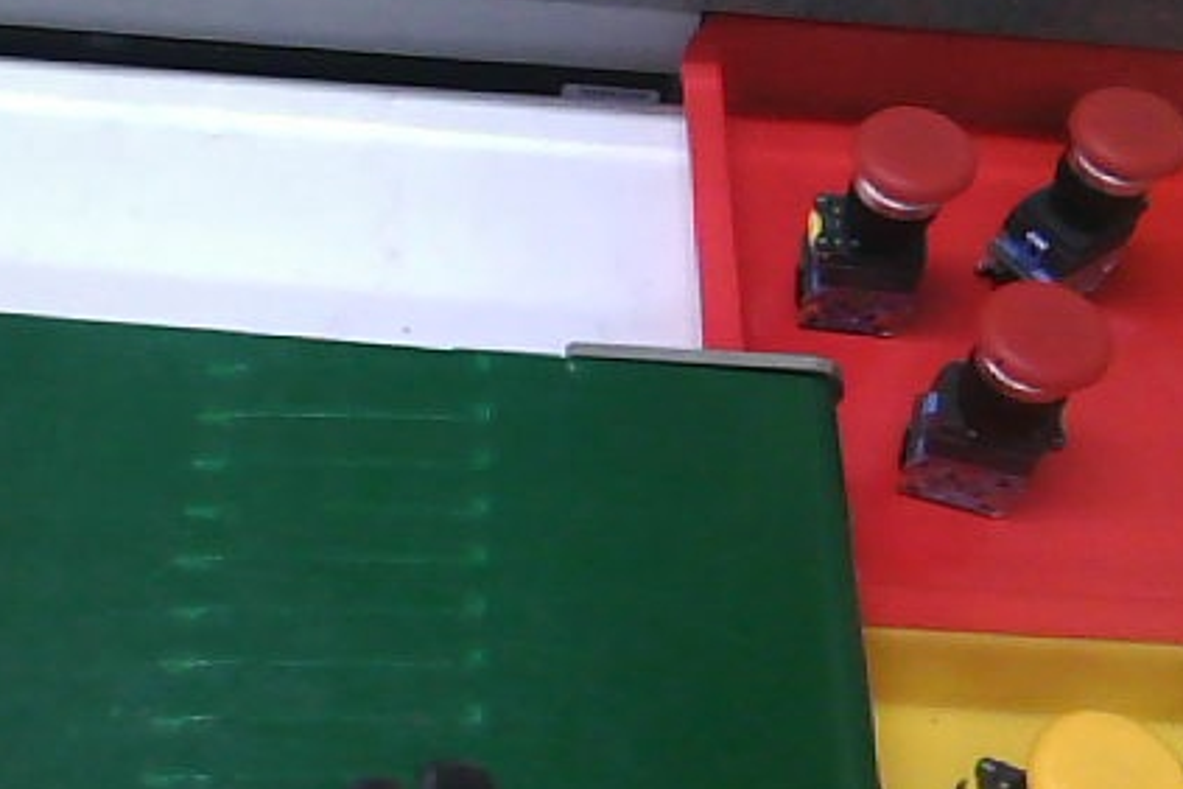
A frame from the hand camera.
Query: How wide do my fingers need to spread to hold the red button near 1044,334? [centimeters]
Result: ~3.6 cm
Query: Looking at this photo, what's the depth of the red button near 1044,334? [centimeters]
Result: ~39.0 cm
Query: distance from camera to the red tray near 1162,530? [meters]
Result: ~0.445 m
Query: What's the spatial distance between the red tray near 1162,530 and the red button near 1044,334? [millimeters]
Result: ~101 mm
